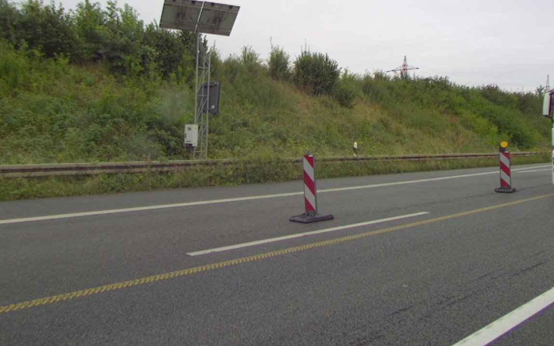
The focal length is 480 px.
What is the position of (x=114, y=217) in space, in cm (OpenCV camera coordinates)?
(-301, 79, 876)

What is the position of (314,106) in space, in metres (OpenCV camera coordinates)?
(2.40, -4.14, 31.00)

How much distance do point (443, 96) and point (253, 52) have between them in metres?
23.0

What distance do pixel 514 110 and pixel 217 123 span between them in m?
38.5

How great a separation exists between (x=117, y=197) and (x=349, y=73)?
30.0m

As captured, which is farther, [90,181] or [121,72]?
[121,72]

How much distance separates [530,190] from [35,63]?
18478mm

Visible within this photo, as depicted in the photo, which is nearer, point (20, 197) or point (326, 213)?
point (326, 213)

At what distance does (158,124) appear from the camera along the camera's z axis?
18.5 meters

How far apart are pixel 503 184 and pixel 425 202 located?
471 cm

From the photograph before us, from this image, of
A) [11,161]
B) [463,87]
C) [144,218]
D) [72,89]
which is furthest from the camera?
[463,87]

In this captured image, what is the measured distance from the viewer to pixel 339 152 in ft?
76.4

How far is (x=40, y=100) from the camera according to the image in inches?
674

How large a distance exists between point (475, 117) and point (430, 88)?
474 centimetres

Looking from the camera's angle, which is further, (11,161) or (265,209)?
(11,161)

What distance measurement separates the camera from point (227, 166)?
50.7ft

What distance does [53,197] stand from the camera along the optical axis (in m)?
11.2

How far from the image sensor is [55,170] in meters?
11.8

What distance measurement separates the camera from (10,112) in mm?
15849

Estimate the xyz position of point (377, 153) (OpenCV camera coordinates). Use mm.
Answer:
(5189, -995, 25516)

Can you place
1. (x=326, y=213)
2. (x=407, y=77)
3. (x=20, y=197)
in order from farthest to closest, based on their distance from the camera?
(x=407, y=77), (x=20, y=197), (x=326, y=213)

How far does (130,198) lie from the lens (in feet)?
36.4

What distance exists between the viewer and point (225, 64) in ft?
92.0
